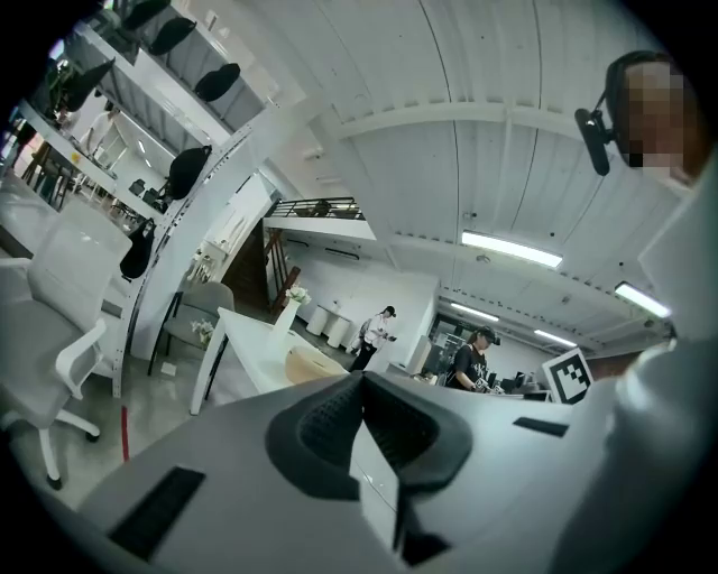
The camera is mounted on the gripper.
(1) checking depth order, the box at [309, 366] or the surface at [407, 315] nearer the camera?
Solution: the box at [309, 366]
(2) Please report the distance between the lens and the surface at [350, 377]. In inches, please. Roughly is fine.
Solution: 4 inches
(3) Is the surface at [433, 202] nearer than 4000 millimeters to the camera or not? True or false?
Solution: true
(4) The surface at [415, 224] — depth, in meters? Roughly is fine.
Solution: 2.60 meters
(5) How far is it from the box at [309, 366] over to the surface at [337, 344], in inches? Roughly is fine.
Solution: 135 inches
